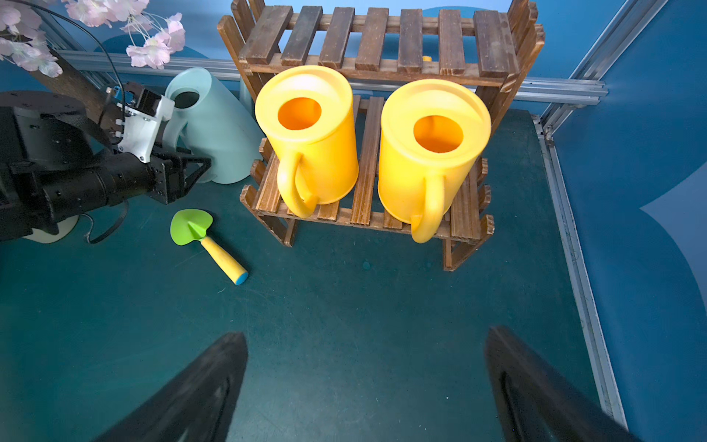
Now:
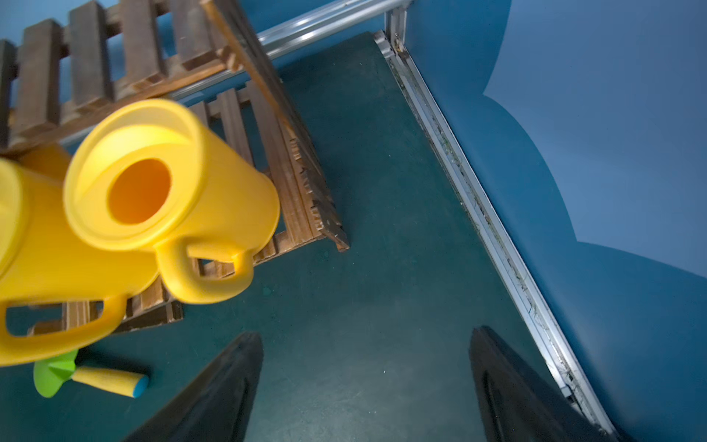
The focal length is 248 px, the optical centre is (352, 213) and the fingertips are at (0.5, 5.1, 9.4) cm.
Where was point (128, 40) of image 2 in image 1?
[443, 41]
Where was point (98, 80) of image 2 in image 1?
[419, 56]
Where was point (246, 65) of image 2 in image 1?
[512, 91]
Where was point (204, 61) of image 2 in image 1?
[495, 76]
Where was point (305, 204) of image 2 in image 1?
[471, 209]
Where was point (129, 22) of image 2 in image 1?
[445, 31]
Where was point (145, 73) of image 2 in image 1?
[455, 66]
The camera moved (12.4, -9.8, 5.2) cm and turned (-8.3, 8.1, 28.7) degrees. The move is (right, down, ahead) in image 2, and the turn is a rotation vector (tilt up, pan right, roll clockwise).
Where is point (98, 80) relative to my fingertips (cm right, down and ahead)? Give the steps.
Match in image 1: (419, 56)
Lens distortion: small
Corrected for the turn = (419, 56) rotated by (8.3, -8.1, -28.7) degrees = (288, -4)
Disparity in x = 288 - 98 = 190 px
Pixels from centre = 288 - 352 = -64 px
Depth = (focal length * move right - pixels from centre * move ahead) / disparity = (248 * 12.4 - (-64) * 5.2) / 190 = (3075.2 - (-332.8)) / 190 = 3408 / 190 = 17.9 cm
Right of the camera ≈ -18.4 cm
Down from the camera ≈ -9.0 cm
From the fingertips = (right, down, depth) - fingertips = (-18.4, -9.0, 17.9) - (0.5, 5.1, 9.4) = (-18.9, -14.1, 8.5) cm
Between the fingers? no
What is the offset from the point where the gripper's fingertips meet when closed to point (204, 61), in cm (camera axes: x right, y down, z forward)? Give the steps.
Match in image 1: (495, 76)
Lens distortion: small
Corrected for the turn = (495, 76) rotated by (8.3, -8.1, -28.7) degrees = (371, -14)
Disparity in x = 371 - 204 = 167 px
Pixels from centre = 371 - 352 = 19 px
Depth = (focal length * move right - pixels from centre * move ahead) / disparity = (248 * 12.4 - 19 * 5.2) / 167 = (3075.2 - 98.8) / 167 = 2976.4 / 167 = 17.8 cm
Right of the camera ≈ -10.6 cm
Down from the camera ≈ -10.1 cm
From the fingertips = (right, down, depth) - fingertips = (-10.6, -10.1, 17.8) - (0.5, 5.1, 9.4) = (-11.1, -15.2, 8.4) cm
Between the fingers? no
